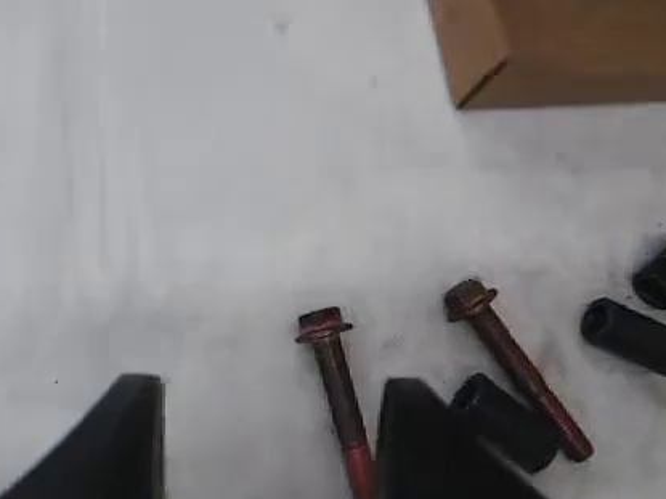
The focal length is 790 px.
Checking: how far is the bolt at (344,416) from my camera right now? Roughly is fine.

Roughly 10 inches.

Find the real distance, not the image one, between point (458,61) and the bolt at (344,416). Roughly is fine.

Roughly 6 inches.

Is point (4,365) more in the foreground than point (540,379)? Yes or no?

Yes.

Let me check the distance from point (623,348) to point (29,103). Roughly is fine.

Roughly 9 inches.

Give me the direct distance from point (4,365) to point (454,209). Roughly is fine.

Roughly 7 inches.

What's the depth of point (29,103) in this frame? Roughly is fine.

Roughly 11 inches.

